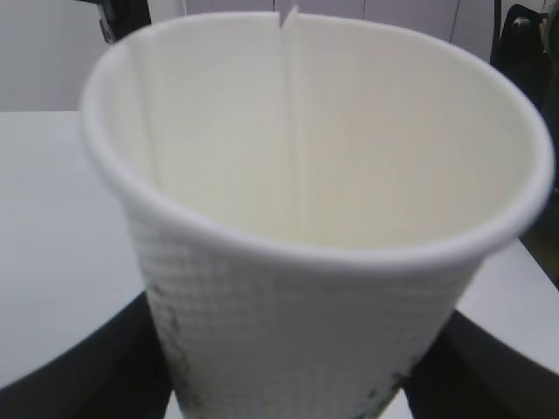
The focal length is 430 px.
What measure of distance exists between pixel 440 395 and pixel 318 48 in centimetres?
8.6

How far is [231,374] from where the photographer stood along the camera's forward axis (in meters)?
0.076

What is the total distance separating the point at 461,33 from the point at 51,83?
1.000 m

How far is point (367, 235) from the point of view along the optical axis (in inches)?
4.98

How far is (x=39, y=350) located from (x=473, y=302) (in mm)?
306

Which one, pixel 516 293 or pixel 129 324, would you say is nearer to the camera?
pixel 129 324

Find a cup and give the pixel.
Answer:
(296, 131)

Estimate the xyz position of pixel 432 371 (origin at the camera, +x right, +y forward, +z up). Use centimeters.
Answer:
(3.2, 9.2, -3.7)

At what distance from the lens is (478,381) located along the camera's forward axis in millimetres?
72

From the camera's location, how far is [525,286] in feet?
1.095

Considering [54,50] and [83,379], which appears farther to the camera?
[54,50]

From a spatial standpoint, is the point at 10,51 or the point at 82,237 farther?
the point at 10,51

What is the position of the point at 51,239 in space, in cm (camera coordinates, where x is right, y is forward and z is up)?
(-19.9, 37.8, -3.9)

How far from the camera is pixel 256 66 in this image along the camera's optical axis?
112 mm

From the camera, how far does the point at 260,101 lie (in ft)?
0.383

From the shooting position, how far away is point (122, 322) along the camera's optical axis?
0.092m

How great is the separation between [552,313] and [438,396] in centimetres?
28.0

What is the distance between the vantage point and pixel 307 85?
11.7 cm
